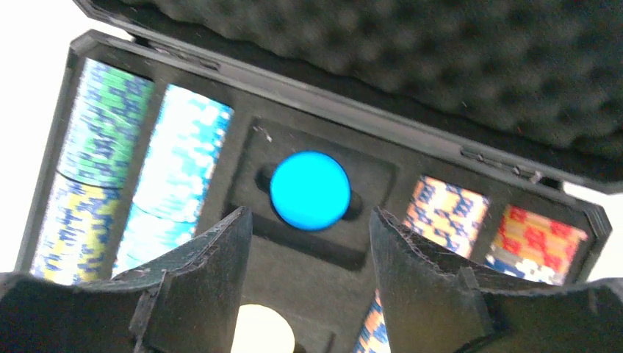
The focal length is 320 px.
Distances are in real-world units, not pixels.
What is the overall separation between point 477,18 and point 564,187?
106 mm

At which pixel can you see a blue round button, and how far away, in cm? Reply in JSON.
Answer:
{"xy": [309, 190], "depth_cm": 19.8}

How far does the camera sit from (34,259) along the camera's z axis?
0.190 m

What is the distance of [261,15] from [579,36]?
6.11 inches

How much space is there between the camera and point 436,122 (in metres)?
0.174

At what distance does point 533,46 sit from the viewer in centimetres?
15.2

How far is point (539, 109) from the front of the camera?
0.551ft

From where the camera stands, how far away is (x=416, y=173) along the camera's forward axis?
17.9cm

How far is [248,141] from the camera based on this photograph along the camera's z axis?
19.4cm

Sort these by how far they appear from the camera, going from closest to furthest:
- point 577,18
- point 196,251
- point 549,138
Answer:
point 196,251
point 577,18
point 549,138

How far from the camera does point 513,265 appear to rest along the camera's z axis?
167 mm

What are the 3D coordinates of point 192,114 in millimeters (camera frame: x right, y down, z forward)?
(-65, -33, 170)

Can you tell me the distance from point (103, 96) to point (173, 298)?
156 mm

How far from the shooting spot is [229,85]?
184mm

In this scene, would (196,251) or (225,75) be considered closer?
(196,251)

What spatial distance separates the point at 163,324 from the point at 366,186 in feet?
0.486

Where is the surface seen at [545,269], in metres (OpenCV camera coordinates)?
(0.119, 0.048, 0.162)

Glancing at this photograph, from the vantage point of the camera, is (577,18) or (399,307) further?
(577,18)
